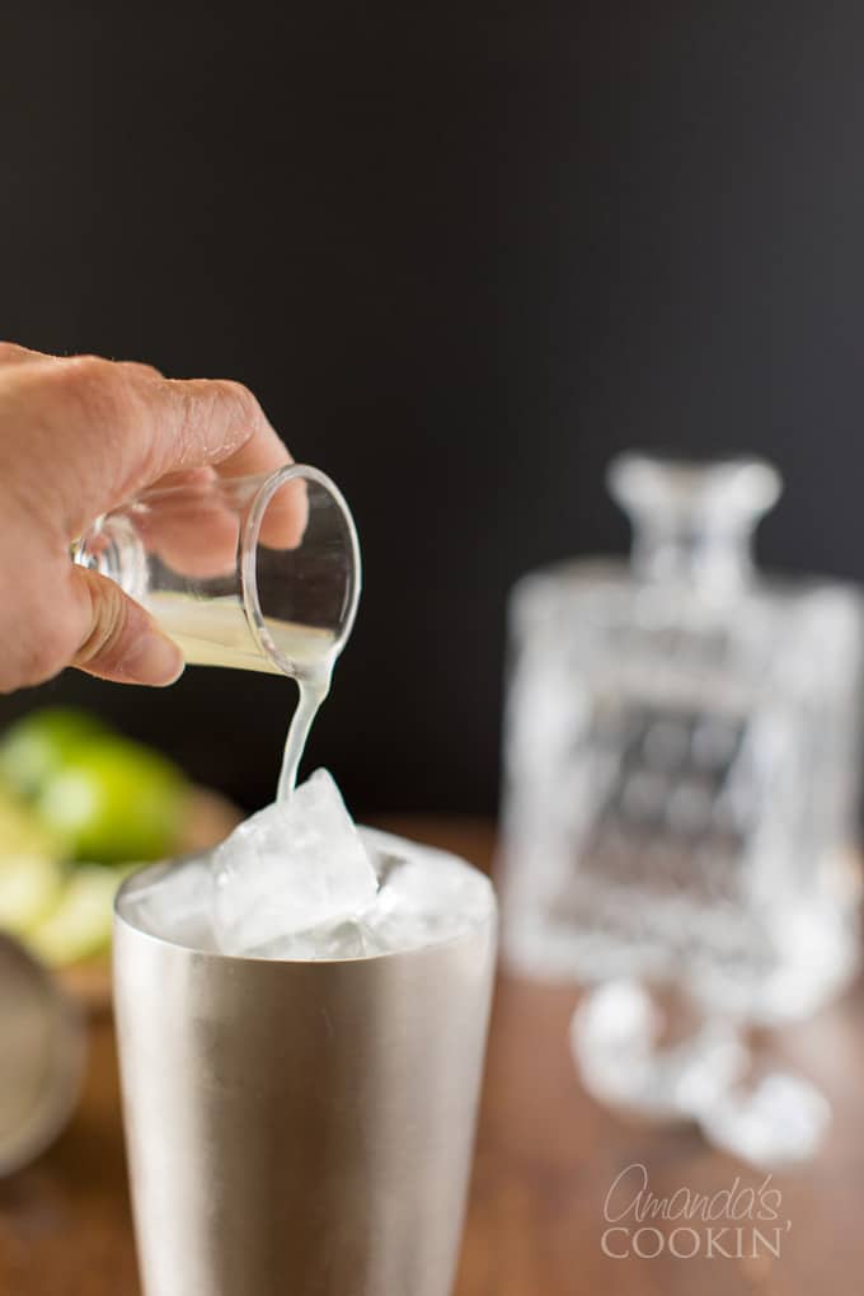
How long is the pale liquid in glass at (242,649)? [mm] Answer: 42 millimeters.
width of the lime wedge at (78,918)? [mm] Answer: 24 millimeters.
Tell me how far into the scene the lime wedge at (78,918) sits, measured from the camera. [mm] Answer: 885 millimeters.
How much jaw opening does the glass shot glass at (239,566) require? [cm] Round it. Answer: 4 centimeters.
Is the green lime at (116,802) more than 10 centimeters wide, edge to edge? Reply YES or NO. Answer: NO.
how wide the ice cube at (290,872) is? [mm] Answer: 35 millimeters.
